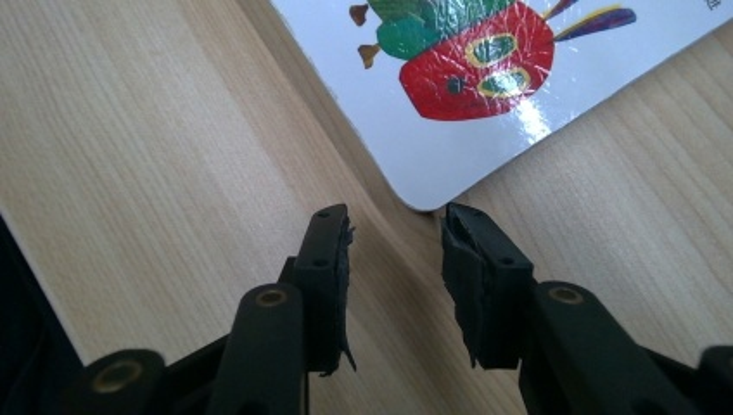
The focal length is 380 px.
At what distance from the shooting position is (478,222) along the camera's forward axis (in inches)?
3.21

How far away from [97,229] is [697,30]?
7.18 inches

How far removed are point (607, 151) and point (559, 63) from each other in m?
0.031

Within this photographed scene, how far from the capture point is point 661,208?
0.110 meters

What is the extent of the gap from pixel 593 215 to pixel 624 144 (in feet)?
0.077

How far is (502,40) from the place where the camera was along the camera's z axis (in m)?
0.103

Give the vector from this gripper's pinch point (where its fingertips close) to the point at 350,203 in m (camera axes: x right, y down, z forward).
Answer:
(-0.014, -0.008, 0.001)

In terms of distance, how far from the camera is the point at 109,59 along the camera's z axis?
119 millimetres

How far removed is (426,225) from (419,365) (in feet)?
0.134

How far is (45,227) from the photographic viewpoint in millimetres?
115

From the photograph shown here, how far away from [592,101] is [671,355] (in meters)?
0.076

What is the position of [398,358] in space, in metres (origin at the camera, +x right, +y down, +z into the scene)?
(0.009, 0.044, 0.109)

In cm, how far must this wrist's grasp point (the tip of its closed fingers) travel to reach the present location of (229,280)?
5.2

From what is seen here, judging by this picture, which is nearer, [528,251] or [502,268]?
[502,268]

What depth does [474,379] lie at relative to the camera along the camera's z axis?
108 millimetres

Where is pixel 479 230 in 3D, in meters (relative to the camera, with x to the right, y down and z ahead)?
(0.024, 0.005, 0.079)

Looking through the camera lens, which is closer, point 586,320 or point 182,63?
point 586,320

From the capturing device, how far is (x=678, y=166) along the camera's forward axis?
11.1cm

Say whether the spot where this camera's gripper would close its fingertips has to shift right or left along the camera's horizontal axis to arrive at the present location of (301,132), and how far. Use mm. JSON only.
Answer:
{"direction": "left", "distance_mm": 28}

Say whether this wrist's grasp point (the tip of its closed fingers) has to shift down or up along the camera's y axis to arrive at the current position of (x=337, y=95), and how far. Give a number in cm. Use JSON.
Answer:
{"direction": "up", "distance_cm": 3.7}

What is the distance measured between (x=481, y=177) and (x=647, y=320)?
0.065 metres

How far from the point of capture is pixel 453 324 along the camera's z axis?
0.359ft

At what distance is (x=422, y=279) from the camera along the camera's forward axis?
0.363ft

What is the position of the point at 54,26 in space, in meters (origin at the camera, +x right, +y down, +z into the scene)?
(-0.100, -0.058, 0.120)

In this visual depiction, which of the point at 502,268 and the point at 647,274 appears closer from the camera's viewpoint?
the point at 502,268
